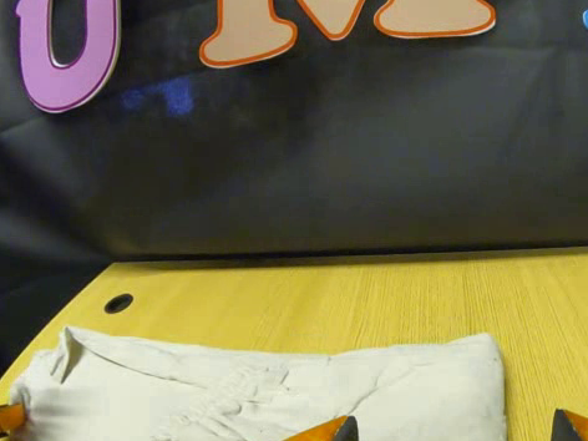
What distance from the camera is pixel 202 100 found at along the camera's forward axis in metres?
0.55

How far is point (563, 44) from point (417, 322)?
43.8cm

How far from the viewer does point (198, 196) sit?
0.62 meters

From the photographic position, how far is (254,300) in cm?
56.9

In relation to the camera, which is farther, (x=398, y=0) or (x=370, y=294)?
(x=370, y=294)

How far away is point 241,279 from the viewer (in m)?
0.64

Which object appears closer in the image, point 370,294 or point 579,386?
point 579,386

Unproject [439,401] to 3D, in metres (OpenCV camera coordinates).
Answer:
(0.111, 0.173, 0.288)

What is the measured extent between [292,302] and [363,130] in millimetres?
277

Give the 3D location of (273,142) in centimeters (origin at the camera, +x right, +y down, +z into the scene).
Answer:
(-3.4, -12.1, 55.2)

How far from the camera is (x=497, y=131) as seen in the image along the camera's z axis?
451 mm

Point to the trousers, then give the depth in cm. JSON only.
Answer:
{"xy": [199, 403], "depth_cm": 38.1}

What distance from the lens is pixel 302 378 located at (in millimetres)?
383

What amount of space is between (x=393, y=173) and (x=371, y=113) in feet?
0.32

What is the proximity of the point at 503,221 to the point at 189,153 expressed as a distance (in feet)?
1.57

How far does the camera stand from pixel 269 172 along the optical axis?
1.888 feet

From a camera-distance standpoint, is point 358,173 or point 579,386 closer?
point 579,386

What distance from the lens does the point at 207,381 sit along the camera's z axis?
0.42 metres
